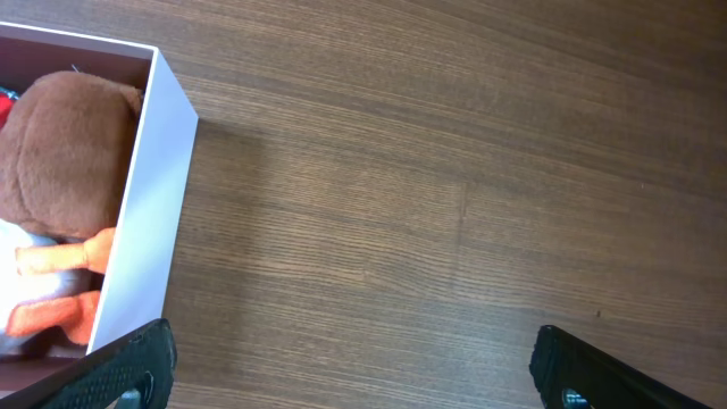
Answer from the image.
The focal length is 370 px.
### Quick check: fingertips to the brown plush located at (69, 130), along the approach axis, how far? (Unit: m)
0.127m

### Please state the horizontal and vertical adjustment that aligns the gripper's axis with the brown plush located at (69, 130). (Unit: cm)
left: 16.1cm, up: 2.4cm

